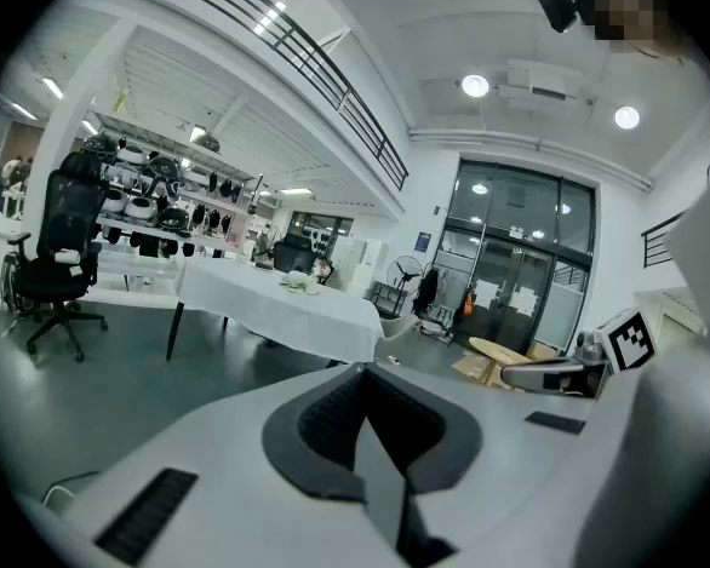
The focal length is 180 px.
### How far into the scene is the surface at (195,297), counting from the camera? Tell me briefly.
The camera is 0.78 m from the surface at (195,297).

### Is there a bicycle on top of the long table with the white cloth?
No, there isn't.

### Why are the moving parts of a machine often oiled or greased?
Oil or grease reduces friction, so the parts move smoothly and wear out more slowly.

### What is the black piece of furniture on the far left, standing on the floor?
An office chair on wheels

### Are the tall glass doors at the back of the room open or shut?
The glass doors look shut.

